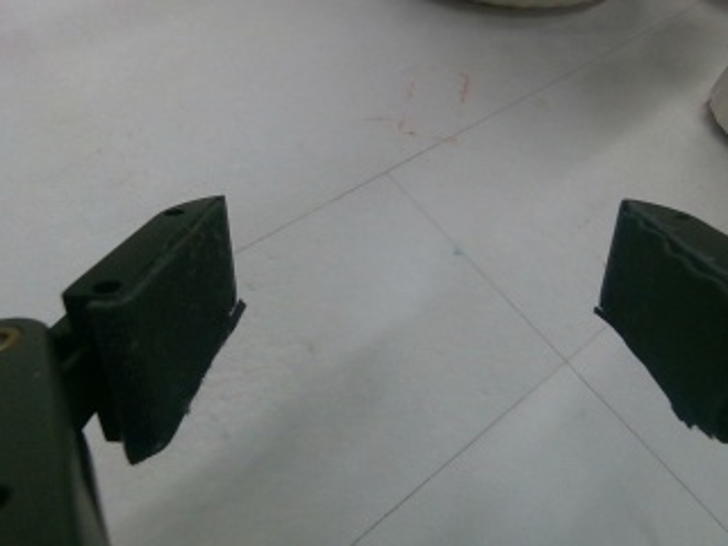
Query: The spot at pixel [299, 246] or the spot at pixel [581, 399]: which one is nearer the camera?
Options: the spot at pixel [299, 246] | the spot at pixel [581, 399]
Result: the spot at pixel [581, 399]
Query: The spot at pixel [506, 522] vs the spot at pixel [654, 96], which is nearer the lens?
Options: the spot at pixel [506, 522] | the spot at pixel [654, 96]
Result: the spot at pixel [506, 522]
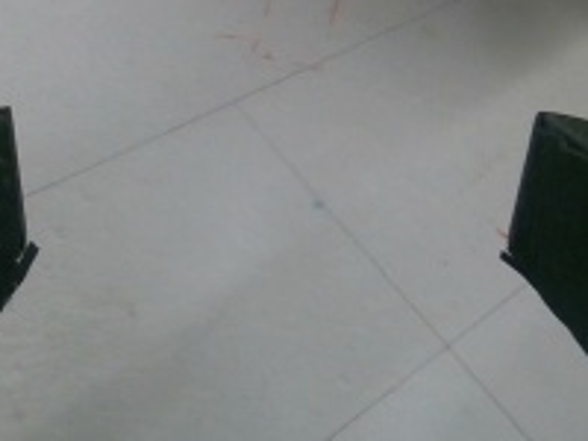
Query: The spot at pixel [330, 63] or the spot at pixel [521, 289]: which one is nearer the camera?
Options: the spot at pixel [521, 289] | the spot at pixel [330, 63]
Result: the spot at pixel [521, 289]
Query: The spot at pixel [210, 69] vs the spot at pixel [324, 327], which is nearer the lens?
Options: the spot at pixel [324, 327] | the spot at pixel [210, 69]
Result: the spot at pixel [324, 327]
